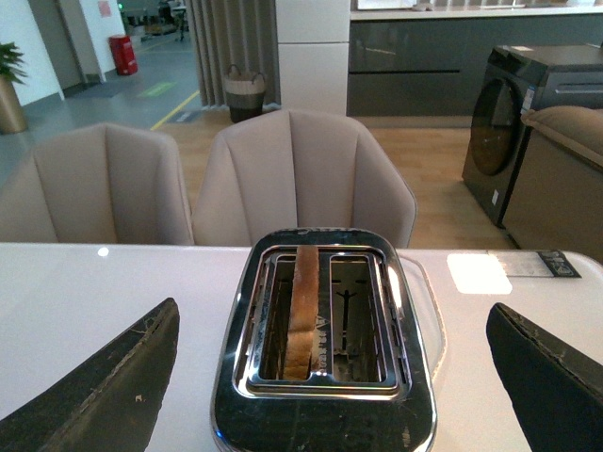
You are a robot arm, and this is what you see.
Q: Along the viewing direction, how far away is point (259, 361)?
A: Around 280mm.
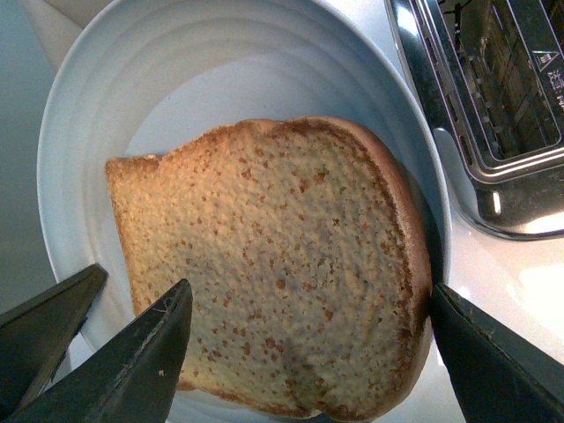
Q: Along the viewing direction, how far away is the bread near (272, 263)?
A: Around 124mm.
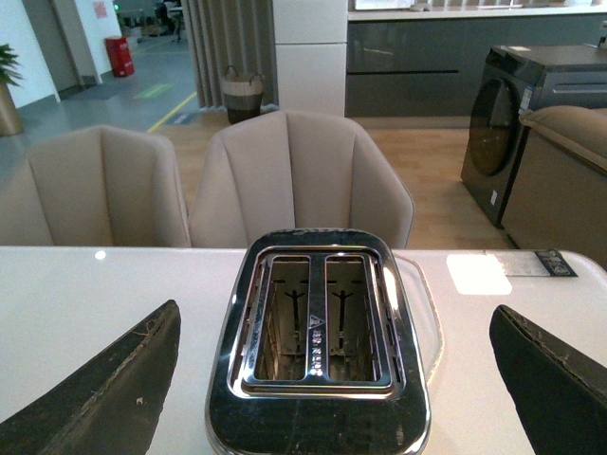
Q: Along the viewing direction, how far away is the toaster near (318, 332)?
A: Around 300mm.
